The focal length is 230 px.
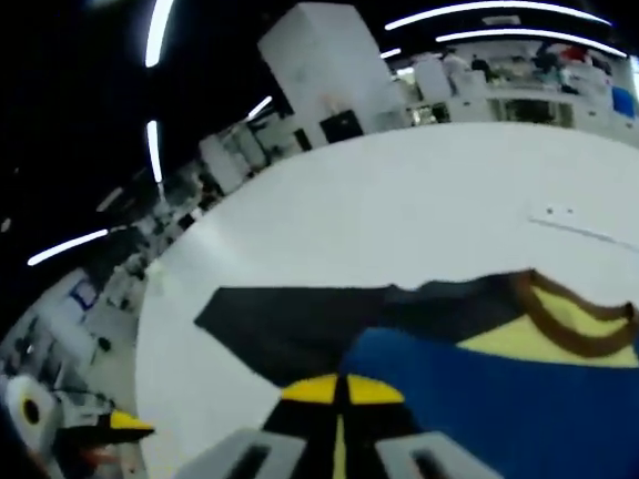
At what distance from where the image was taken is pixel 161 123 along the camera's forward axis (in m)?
3.48

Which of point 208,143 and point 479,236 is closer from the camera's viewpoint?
point 479,236

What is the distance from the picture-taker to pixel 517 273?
0.496 ft

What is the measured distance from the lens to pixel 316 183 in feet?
2.20

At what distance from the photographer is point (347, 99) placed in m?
2.19

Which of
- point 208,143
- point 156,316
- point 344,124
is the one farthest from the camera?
point 208,143

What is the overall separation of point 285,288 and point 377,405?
24.1cm

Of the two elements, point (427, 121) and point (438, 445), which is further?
point (427, 121)

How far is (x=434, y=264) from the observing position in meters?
0.22

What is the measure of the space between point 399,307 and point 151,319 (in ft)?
2.00

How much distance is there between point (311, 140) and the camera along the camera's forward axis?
291.6cm

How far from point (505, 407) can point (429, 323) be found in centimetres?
9.6

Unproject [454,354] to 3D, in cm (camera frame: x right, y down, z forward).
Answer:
(9.6, 8.0, 13.1)

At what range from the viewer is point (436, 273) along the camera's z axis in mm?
212

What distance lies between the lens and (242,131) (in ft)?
17.02

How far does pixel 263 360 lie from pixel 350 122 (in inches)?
97.88

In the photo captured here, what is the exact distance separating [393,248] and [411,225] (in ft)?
0.17

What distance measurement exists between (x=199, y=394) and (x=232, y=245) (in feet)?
1.33

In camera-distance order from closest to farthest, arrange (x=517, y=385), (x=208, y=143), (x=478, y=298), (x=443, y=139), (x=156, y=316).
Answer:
(x=517, y=385) → (x=478, y=298) → (x=156, y=316) → (x=443, y=139) → (x=208, y=143)

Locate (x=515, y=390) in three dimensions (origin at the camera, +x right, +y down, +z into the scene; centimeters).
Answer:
(12.2, 9.1, 8.2)

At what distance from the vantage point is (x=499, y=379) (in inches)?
3.79

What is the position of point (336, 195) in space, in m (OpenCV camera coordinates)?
(0.037, -0.098, 0.512)
